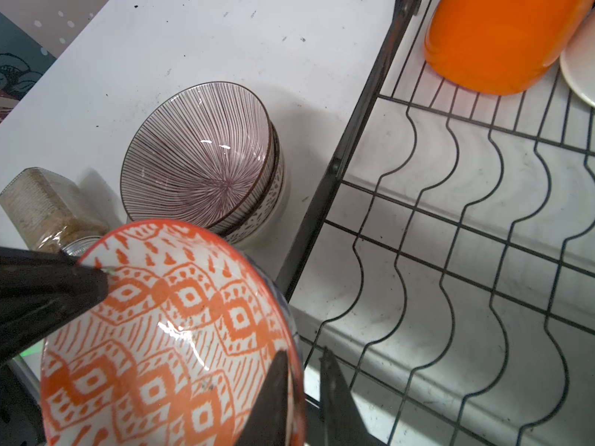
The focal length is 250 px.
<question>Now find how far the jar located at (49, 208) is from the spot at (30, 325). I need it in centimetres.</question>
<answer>About 20.2 cm</answer>
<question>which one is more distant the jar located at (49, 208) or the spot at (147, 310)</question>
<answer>The jar located at (49, 208)</answer>
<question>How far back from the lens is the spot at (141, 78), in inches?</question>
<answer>About 13.3 in</answer>
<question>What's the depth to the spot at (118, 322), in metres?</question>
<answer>About 0.129 m</answer>
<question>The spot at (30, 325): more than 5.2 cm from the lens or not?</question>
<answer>Yes</answer>
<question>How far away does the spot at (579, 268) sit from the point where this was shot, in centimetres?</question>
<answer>About 17.0 cm</answer>
